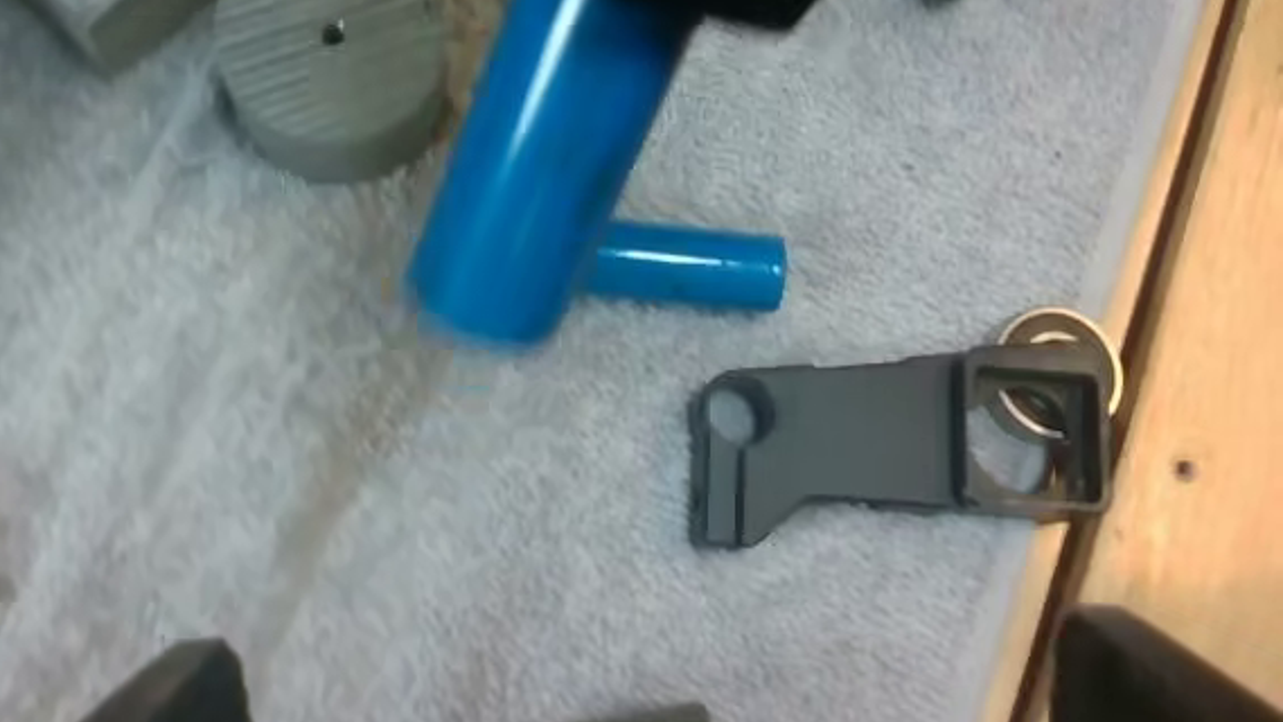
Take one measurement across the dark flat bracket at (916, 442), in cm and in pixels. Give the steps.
Real span ~ 9.2 cm
Edges: (693, 461), (1109, 426)
Span in pixels = sqrt((1109 - 693)**2 + (461 - 426)**2) = 417 px
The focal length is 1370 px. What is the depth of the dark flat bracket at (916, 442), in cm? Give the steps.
Distance = focal length * real span / span in pixels = 1370 * 9.2 / 417 = 30.2 cm
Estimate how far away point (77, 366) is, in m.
0.300
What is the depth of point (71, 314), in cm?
30.3
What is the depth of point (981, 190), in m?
0.338
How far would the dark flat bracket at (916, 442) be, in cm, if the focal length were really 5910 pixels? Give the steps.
Distance = focal length * real span / span in pixels = 5910 * 9.2 / 417 = 130.4 cm
